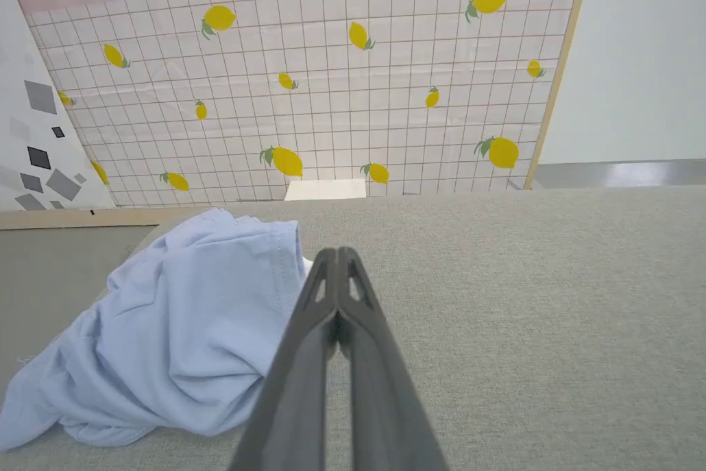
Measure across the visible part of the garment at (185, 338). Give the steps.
Real size ≈ 20.7 cm
Opposite edges: (87, 443), (295, 222)
Apparent size = √((295 - 87)² + (443 - 222)²) = 303 px
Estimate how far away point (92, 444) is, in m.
0.221
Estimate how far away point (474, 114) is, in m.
0.855
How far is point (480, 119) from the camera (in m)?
0.863
